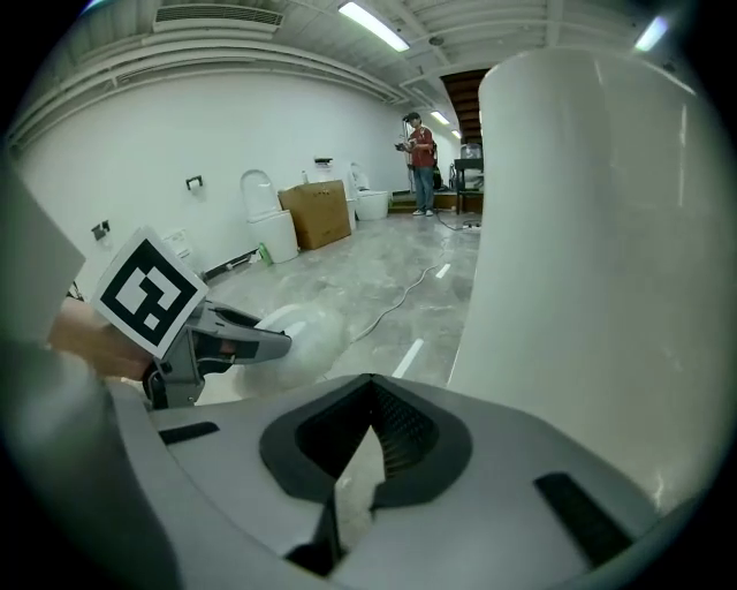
From where this photo was taken, how far away is the point at (457, 243)? A rough figure will do.
Answer: 129cm.
Estimate how far from the lens the point at (456, 349) is. A rough figure will do.
Answer: 51cm.
how much behind the point at (448, 349) is the point at (401, 263)
A rough figure will do.
Answer: 59cm.
How far does the point at (375, 207) lie from the point of view of this shot? A rough figure will do.
Answer: 258cm.
Find the depth of the point at (228, 294). A rough figure will do.
Answer: 111cm.
Tell me the distance between the camera and the point at (369, 332). A rough figure will do.
Answer: 63cm.
How far apart are the point at (457, 243) and the point at (228, 294) in real space, point to point? A rough figure will do.
Answer: 182cm.
